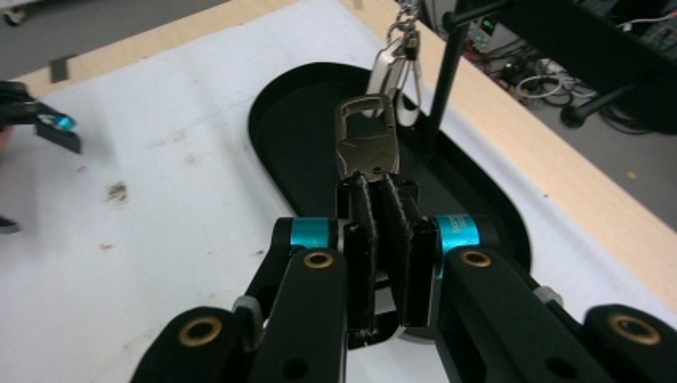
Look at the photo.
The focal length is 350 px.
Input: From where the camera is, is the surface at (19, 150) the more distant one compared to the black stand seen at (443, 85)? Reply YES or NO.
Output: YES
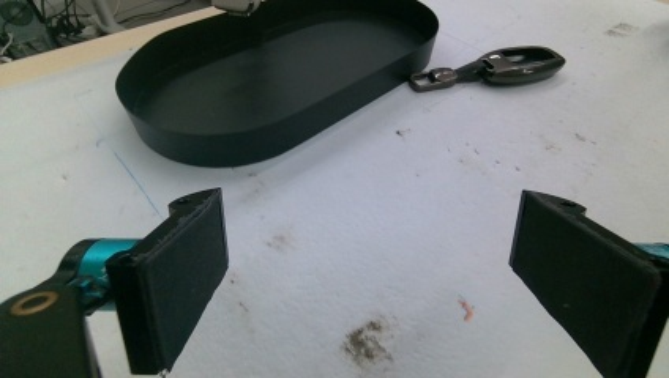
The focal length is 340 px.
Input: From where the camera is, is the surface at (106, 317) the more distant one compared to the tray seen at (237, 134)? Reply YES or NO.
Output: NO
